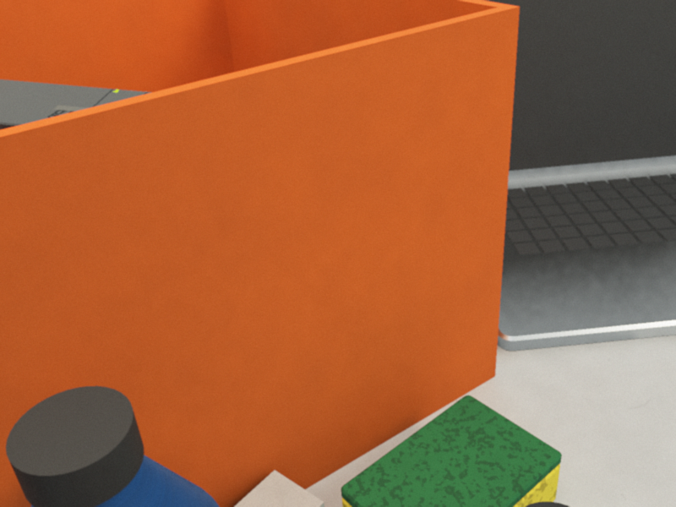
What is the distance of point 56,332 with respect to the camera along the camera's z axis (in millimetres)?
244

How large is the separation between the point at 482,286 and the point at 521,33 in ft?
1.003

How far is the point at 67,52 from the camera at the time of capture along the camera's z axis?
0.487m

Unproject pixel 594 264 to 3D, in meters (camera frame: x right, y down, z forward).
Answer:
(0.188, 0.008, 0.504)

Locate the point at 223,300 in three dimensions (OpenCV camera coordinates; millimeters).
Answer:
(-47, 19, 282)

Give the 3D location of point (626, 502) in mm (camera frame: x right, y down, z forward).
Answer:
(143, 123, 341)

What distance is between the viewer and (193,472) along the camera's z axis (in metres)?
0.310

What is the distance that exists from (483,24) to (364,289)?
0.430ft

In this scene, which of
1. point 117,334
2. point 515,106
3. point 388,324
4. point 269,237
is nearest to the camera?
point 117,334

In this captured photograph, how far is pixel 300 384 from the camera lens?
328 mm

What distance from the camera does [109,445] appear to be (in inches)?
6.40

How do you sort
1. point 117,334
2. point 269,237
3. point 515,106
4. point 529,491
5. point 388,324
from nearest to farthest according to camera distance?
1. point 117,334
2. point 269,237
3. point 529,491
4. point 388,324
5. point 515,106

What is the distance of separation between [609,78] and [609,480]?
0.386m

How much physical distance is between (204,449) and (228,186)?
124mm

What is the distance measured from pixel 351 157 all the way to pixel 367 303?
0.254 feet

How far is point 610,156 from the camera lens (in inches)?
24.94

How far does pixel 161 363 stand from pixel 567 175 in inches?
18.58

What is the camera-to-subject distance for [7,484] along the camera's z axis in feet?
0.843

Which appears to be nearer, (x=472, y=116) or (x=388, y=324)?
(x=472, y=116)

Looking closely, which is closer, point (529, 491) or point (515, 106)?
point (529, 491)

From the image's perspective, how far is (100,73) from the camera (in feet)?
1.659

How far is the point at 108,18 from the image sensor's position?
494 millimetres
